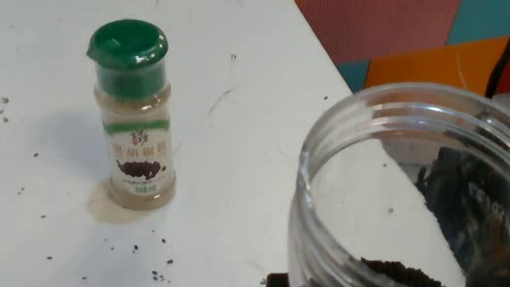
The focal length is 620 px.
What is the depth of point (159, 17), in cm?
49.1
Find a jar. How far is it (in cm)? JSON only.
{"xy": [126, 49], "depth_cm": 29.1}
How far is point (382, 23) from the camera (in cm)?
105.7
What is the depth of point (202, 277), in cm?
33.0
